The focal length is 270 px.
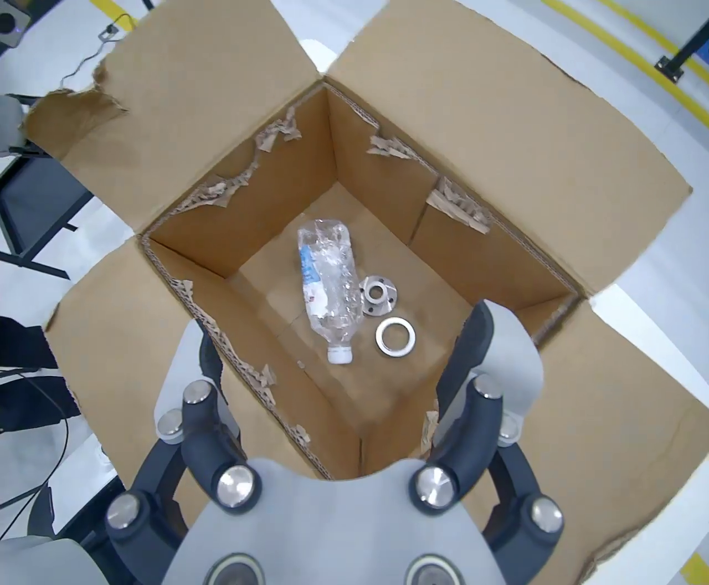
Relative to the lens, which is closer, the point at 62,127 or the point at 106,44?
the point at 62,127

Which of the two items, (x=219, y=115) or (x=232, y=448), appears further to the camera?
(x=219, y=115)

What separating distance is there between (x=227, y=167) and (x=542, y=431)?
1.096 feet

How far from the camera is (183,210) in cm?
24.3

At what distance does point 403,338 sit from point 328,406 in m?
0.127

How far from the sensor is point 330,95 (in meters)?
0.254

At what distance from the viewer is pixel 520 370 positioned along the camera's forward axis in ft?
0.251

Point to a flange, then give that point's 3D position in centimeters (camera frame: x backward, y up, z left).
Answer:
(377, 295), at (-36.4, -0.6, -3.9)

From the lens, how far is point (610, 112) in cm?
19.3

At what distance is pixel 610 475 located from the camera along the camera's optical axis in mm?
163

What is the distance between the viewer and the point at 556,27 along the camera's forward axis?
118.0 centimetres

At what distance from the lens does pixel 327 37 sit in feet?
3.850

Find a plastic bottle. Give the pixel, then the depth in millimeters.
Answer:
(330, 289), 324 millimeters

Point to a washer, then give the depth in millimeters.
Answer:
[395, 337], 355 millimeters

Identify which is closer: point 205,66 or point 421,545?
point 421,545

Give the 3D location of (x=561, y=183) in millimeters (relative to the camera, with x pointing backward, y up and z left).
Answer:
(-199, 85, -166)

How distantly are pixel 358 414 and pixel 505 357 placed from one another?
30.0cm

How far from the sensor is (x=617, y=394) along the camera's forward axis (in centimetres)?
17.4

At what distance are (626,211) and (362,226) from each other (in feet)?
0.912

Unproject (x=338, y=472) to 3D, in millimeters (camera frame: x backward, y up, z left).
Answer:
(-216, -145, 8)
